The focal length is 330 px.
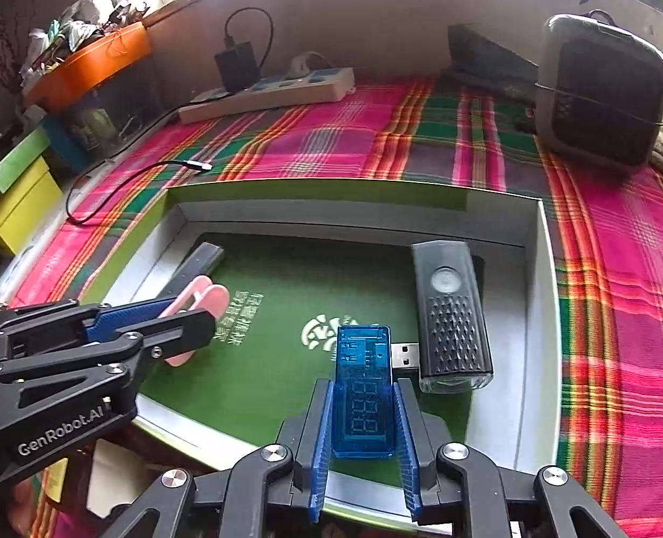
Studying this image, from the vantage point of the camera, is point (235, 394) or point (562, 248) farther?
point (562, 248)

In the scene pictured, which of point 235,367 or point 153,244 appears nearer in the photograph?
point 235,367

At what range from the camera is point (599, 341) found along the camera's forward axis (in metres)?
0.12

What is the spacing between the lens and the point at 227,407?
5.38 inches

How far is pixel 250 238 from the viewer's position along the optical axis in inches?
8.26

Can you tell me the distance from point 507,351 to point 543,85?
0.23 metres

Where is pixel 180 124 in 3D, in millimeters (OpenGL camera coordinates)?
(-241, 234, -450)

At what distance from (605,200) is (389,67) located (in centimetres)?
34.1

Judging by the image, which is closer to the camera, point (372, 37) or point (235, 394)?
point (235, 394)

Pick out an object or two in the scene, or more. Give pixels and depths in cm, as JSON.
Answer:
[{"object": "blue USB meter", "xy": [363, 392], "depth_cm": 11.4}, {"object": "grey speaker", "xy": [601, 87], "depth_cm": 16.0}, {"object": "black light", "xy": [450, 317], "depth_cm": 12.0}]

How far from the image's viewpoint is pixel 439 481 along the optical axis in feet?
0.21

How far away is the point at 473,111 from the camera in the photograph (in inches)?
11.71

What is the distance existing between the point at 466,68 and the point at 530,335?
0.38 m

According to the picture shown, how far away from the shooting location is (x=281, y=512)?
6.0 centimetres

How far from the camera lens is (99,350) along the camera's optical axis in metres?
0.10

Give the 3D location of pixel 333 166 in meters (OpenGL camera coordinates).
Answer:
(0.000, 0.081, -0.252)

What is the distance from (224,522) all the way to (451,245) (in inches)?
5.32

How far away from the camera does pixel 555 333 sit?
0.10 metres
